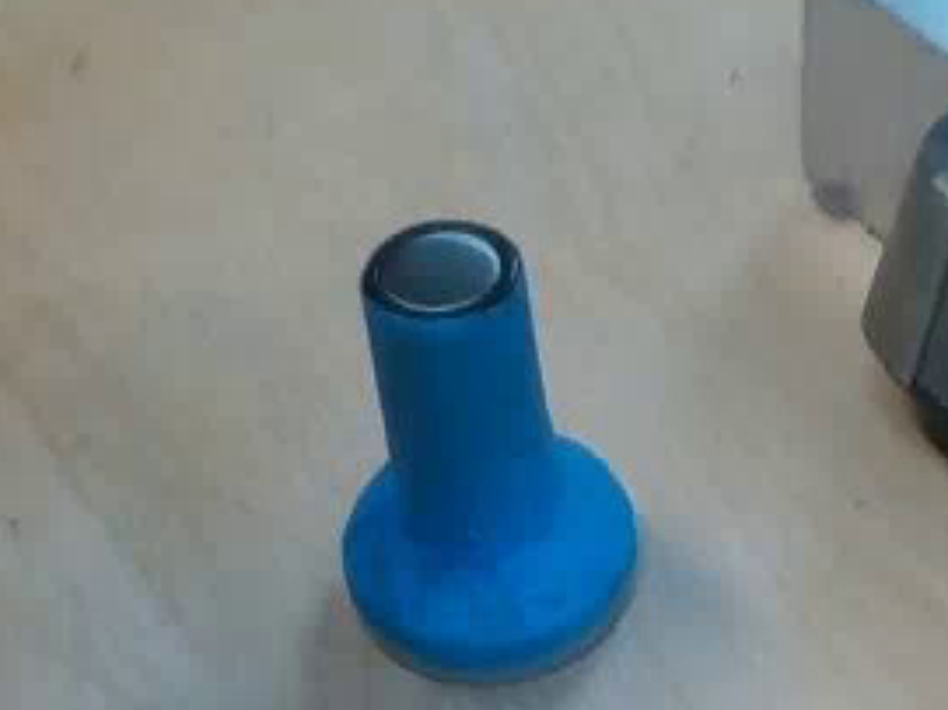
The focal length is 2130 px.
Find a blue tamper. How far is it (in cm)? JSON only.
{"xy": [491, 536], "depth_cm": 34.6}
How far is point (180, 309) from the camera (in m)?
0.431
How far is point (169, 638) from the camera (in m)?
0.374
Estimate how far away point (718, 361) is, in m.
0.401
